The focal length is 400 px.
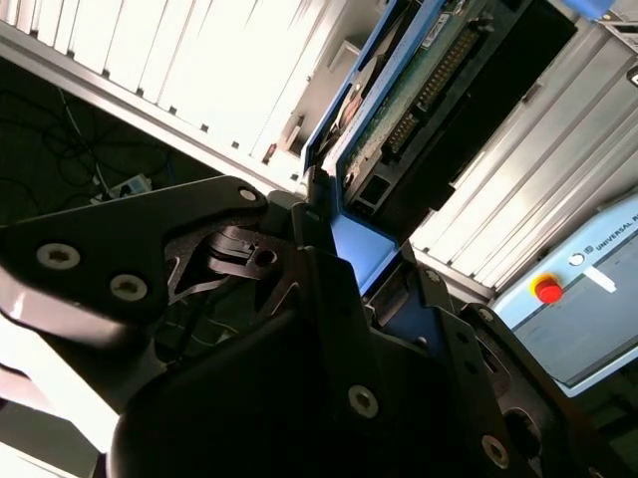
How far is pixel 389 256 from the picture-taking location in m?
0.131

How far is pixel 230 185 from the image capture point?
10.9cm

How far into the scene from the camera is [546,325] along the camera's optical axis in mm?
539

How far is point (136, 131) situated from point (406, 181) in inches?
55.08

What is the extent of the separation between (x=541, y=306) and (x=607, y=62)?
0.976 ft

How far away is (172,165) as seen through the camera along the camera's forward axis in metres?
1.373

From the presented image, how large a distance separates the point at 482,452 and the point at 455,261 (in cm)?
49.0

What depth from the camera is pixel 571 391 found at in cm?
59.4

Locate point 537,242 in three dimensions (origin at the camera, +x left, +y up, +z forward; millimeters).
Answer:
(-290, -7, 516)

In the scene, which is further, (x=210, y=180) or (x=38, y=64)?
(x=38, y=64)

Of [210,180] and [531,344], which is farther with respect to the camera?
[531,344]

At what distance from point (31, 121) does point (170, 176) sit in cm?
48.4

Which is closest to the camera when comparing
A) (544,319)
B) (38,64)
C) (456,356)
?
(456,356)

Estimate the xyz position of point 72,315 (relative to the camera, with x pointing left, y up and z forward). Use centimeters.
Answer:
(3.9, -1.3, 6.2)

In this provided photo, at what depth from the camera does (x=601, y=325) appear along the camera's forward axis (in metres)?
0.540

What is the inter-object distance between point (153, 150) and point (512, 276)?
1216mm

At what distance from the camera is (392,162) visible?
124 millimetres

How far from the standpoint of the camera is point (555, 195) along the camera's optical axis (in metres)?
0.483

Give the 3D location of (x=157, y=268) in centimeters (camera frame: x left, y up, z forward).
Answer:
(3.0, -0.6, 7.4)

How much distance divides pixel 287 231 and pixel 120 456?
73 mm

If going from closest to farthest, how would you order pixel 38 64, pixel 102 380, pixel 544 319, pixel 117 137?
pixel 102 380 < pixel 38 64 < pixel 544 319 < pixel 117 137

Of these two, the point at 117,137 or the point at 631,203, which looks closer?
the point at 631,203

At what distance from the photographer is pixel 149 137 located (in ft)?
4.360
